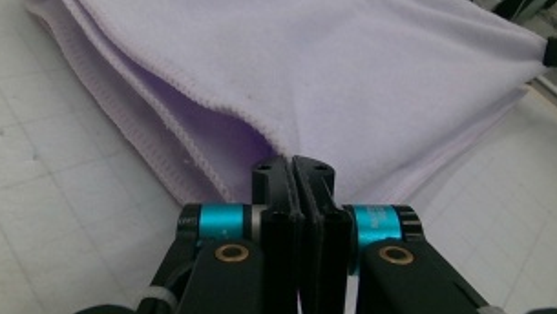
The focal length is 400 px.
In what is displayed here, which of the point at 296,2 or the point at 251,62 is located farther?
the point at 296,2

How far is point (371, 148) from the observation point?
0.647 ft

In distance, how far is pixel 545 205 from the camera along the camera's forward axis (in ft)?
0.92

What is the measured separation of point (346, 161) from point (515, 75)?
0.24 meters

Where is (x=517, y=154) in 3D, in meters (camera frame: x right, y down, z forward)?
(0.182, -0.002, 0.314)

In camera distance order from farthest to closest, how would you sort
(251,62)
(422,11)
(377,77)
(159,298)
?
(422,11)
(377,77)
(251,62)
(159,298)

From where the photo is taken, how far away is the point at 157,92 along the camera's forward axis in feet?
0.46

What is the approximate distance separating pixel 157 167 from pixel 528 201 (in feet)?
0.82

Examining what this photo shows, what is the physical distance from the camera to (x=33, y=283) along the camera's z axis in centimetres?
10.3

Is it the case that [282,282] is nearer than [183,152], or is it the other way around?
[282,282]

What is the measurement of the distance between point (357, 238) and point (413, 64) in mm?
235

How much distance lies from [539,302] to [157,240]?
0.633 ft

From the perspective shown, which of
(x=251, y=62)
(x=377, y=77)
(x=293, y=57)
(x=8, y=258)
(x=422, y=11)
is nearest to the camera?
(x=8, y=258)

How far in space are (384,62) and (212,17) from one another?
12.3 centimetres

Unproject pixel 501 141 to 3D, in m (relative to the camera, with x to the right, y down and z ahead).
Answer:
(0.170, -0.012, 0.315)

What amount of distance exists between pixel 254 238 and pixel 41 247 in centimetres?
7.1

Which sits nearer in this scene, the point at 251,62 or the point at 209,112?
the point at 209,112

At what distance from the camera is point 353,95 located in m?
0.22

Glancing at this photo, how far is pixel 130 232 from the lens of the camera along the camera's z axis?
0.414 ft

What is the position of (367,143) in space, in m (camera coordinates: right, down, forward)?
(0.043, -0.007, 0.199)

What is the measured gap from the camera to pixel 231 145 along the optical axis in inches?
5.47

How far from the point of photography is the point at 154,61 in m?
0.14

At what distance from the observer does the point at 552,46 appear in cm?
34.8
